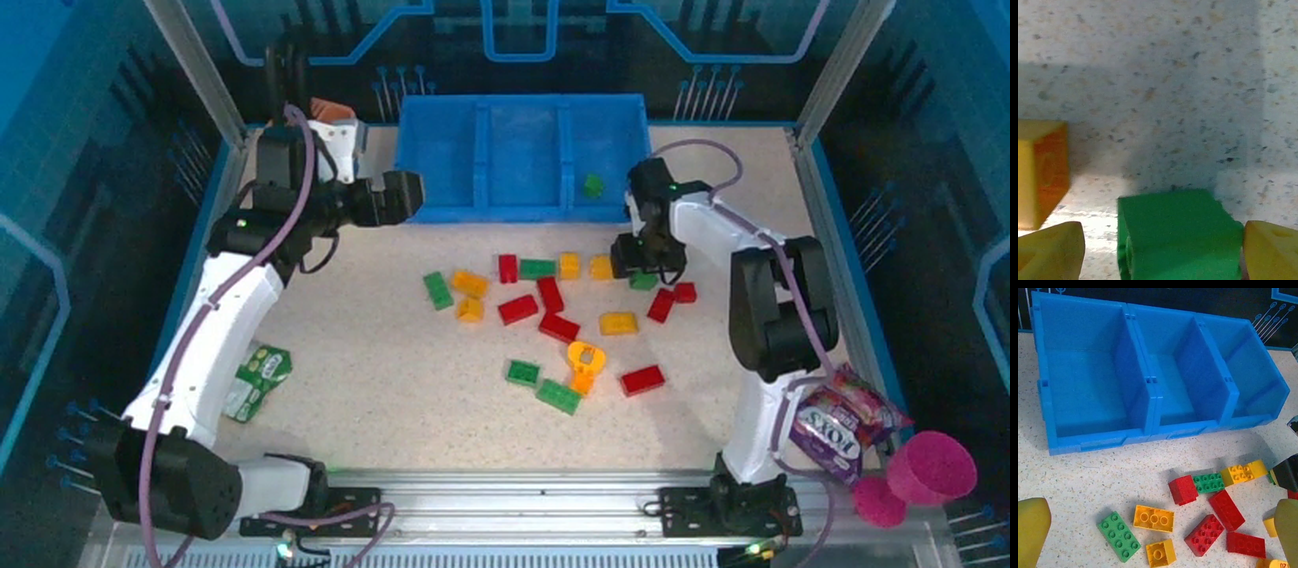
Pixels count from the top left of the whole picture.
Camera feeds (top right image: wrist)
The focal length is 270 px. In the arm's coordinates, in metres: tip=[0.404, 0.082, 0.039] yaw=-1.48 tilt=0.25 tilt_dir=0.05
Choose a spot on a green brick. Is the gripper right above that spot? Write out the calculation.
Green brick: pixel (1175, 242)
Going straight down, the gripper lands at: (1163, 234)
Gap right in the image ~ 0.003 m
Gap up in the image ~ 0.003 m
Image right, in the arm's axes = (cos(yaw), sin(yaw)) = (cos(-1.48), sin(-1.48)) = (0.091, -0.996)
Image up, in the arm's axes = (-sin(yaw), cos(yaw)) = (0.996, 0.091)
Move = gap right * image right + gap up * image up = 0.003 * (0.091, -0.996) + 0.003 * (0.996, 0.091) = (0.003, -0.003) m
New position = tip + move = (0.404, 0.082) + (0.003, -0.003) = (0.407, 0.079) m
Distance to move = sqrt(0.003**2 + (-0.003)**2) = 0.004 m
Lined up (within 0.02 m)? 0.004 < 0.02, so yes
